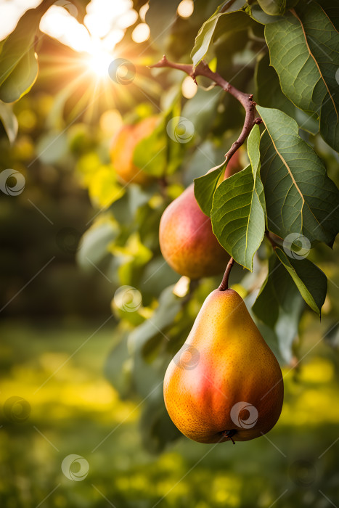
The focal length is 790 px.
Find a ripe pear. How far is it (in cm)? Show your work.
Location: (224, 376)
Opposite edges: (221, 441), (226, 290)
Apparent span = sqrt((226 - 221)^2 + (441 - 290)^2) = 151 px
Actual span: about 9.7 cm
Depth = focal length * actual span / apparent span = 790 * 9.7 / 151 = 50.7 cm
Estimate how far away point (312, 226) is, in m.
0.502
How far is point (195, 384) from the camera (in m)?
0.496
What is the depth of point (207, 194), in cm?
53.7
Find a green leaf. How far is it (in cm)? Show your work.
Location: (242, 208)
Opposite edges: (236, 260), (255, 125)
Apparent span = sqrt((255 - 236)^2 + (260 - 125)^2) = 136 px
Actual span: about 8.5 cm
Depth = focal length * actual span / apparent span = 790 * 8.5 / 136 = 49.4 cm
